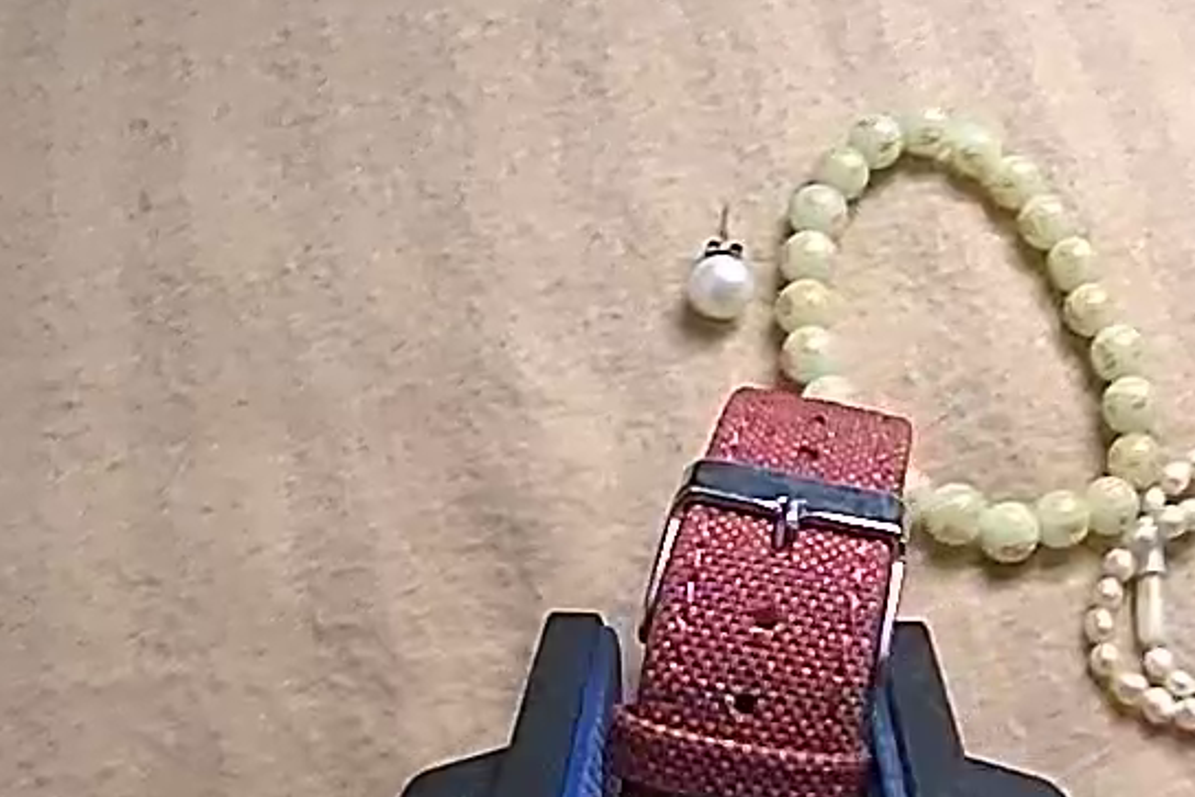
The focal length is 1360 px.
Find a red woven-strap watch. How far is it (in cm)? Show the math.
Pixel: (745, 732)
Edges: (627, 695), (867, 734)
Apparent span = √((867 − 627)² + (734 − 695)²) = 243 px
Physical span ≈ 1.9 cm
Depth = focal length × physical span ÷ apparent span = 1360 × 1.9 ÷ 243 = 10.6 cm
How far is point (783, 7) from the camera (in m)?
0.208
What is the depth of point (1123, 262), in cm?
19.3
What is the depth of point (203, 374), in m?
0.166
